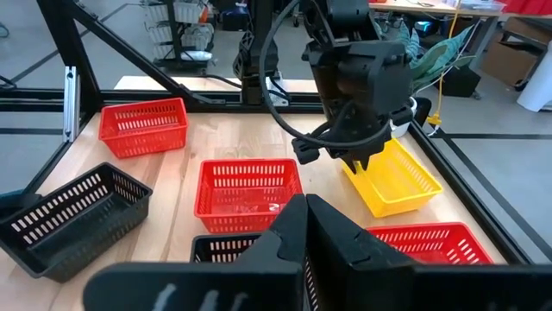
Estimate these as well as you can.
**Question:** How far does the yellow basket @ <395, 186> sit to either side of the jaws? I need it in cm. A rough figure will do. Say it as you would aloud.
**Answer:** Right twenty centimetres

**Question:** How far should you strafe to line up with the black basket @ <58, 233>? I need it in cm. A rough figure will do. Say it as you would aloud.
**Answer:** Left thirty-two centimetres

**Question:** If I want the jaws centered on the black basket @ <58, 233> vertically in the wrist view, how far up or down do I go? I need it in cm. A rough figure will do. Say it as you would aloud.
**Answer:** Down eighteen centimetres

